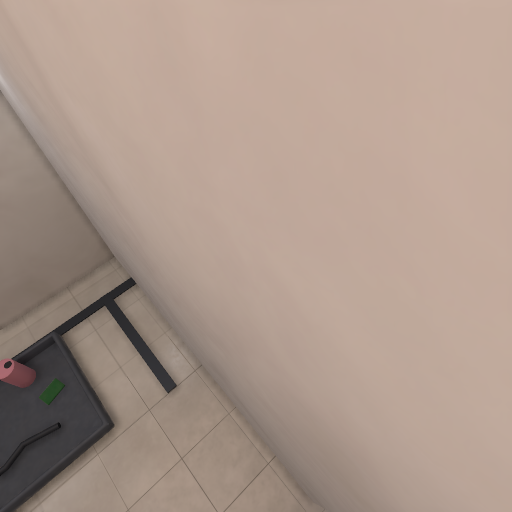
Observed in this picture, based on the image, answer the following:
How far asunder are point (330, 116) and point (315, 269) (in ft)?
0.321

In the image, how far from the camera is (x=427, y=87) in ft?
0.297

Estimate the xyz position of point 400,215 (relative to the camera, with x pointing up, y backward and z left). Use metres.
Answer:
(0.015, -0.124, -0.054)

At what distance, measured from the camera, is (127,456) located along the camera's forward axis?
5.451 feet

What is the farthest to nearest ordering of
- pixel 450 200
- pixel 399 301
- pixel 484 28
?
pixel 399 301 > pixel 450 200 > pixel 484 28

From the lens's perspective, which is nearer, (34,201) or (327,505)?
(327,505)

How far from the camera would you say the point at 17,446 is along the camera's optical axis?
1684 mm

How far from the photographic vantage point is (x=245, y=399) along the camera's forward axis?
108.1cm

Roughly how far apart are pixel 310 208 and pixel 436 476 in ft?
0.743

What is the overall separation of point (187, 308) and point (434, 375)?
27.81 inches

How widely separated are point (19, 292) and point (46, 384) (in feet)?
1.837

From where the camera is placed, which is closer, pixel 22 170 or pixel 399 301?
pixel 399 301

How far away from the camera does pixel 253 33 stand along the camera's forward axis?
127mm

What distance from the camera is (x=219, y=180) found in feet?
0.755

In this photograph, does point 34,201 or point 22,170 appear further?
point 34,201

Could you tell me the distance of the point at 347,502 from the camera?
680 millimetres

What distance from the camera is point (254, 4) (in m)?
0.119

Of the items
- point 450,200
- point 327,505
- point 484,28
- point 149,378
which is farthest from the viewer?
point 149,378

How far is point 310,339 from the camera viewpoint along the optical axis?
27.8cm

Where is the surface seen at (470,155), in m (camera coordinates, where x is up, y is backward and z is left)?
(0.028, -0.092, -0.059)

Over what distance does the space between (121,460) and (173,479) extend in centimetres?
27.9

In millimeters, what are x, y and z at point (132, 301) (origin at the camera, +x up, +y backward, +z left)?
(-289, -2130, 785)

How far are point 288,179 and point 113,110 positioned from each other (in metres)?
0.242
